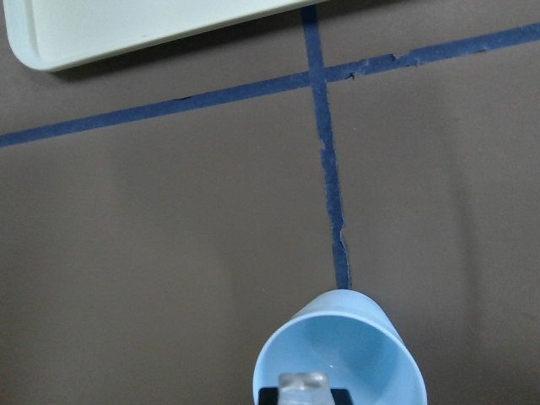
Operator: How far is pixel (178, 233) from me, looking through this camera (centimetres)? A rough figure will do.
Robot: About 28 centimetres
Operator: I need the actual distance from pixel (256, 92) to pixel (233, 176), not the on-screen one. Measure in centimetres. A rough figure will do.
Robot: About 6 centimetres
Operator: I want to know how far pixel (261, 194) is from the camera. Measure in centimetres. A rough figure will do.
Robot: About 26 centimetres
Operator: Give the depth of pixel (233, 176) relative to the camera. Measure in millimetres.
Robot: About 268 millimetres
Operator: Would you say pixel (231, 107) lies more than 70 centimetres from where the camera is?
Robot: Nope
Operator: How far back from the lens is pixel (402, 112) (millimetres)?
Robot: About 241 millimetres
